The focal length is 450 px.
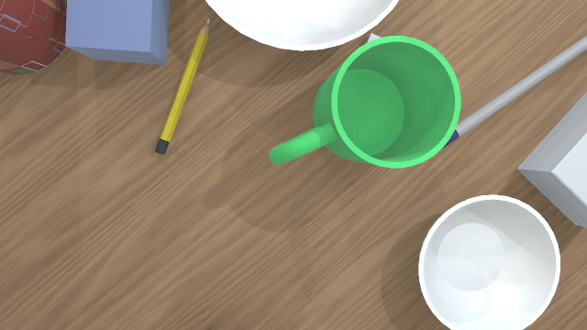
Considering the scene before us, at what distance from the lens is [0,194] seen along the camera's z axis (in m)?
0.298

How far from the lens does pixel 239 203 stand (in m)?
0.309

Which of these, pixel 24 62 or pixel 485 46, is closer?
pixel 24 62

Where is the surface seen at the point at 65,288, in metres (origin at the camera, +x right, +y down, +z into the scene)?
(-0.153, 0.083, 0.304)

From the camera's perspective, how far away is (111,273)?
1.002ft

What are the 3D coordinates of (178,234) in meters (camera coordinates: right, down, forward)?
(-0.078, 0.047, 0.307)

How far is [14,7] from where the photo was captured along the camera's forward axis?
0.226 m

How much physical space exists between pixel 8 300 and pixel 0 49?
168mm

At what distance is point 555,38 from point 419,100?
124 mm

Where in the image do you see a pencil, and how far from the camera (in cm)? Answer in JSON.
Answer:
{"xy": [182, 90], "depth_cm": 29.6}

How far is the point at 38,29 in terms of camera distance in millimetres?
254

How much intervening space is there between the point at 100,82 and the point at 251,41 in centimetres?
10.4

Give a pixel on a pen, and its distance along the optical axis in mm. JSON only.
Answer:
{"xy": [518, 89], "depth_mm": 309}

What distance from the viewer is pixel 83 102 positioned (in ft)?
0.980

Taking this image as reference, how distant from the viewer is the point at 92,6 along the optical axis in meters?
0.255

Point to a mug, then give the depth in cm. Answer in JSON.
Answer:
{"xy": [382, 106], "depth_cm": 30.8}

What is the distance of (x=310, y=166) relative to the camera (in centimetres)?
31.1

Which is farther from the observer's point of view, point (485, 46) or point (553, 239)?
point (485, 46)

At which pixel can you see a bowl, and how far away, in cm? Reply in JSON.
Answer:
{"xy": [489, 265], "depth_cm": 31.8}

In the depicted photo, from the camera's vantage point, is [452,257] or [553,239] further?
[452,257]

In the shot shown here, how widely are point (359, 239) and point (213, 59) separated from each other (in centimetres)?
15.9
